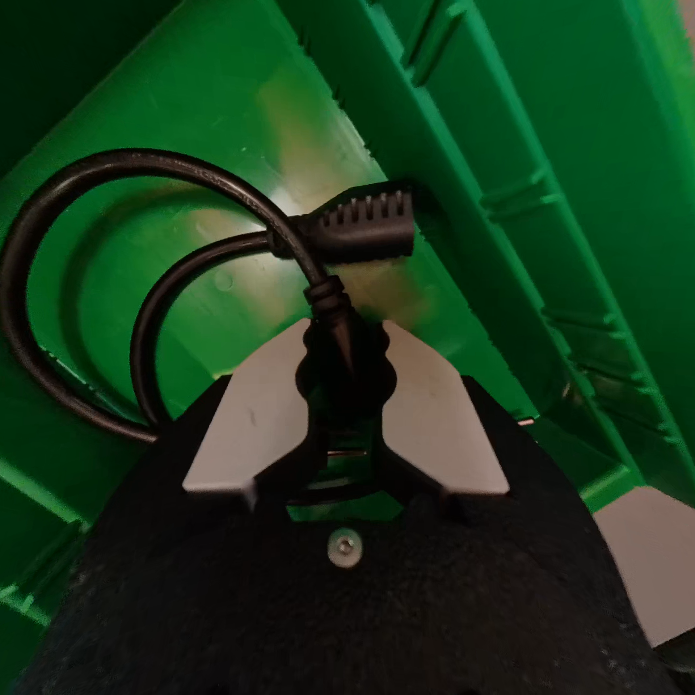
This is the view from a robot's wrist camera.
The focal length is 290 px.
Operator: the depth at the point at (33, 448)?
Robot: 11.7 cm
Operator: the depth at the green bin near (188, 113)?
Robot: 12.5 cm
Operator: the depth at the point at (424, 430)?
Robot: 7.4 cm
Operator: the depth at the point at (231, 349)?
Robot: 15.4 cm
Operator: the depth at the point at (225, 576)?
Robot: 4.6 cm
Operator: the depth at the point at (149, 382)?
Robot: 14.8 cm
